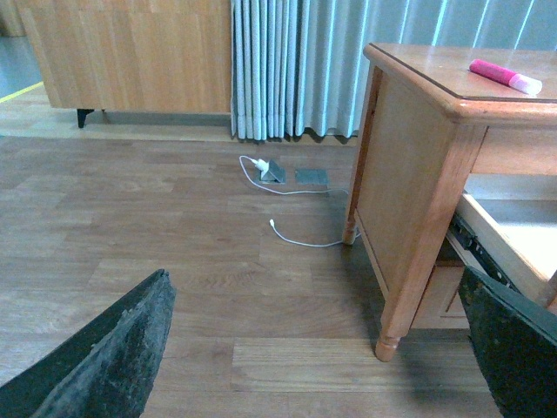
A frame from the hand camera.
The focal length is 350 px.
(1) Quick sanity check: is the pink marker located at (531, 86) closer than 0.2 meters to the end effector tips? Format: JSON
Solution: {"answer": false}
